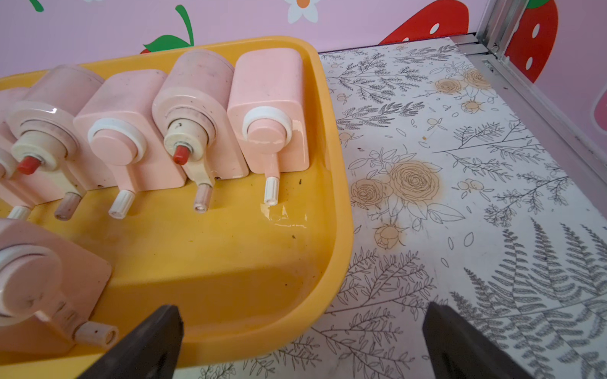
<question>For this image, determine the depth of pixel (221, 151).</question>
<answer>200 mm</answer>
<question>Measure the straight-line distance from pixel (352, 121) to pixel (221, 151).</question>
<answer>140 mm</answer>
<question>Work out which of pixel (304, 47) and pixel (159, 332) is closer to the camera.</question>
<answer>Pixel (159, 332)</answer>
